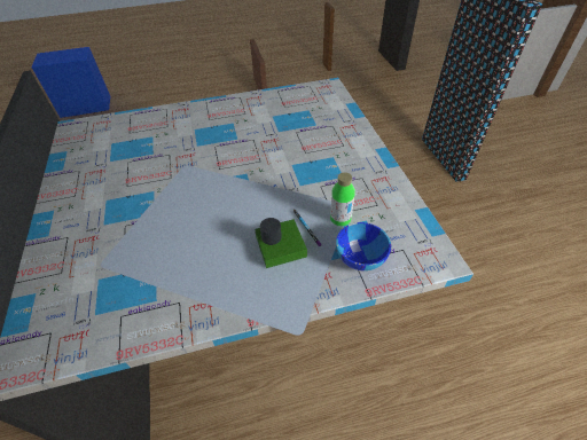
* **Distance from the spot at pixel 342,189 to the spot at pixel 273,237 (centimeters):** 17.7
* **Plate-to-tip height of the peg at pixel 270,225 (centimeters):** 4.0
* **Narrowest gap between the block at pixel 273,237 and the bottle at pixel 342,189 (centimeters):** 8.7
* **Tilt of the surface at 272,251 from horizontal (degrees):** 1
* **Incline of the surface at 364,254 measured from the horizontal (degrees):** 0
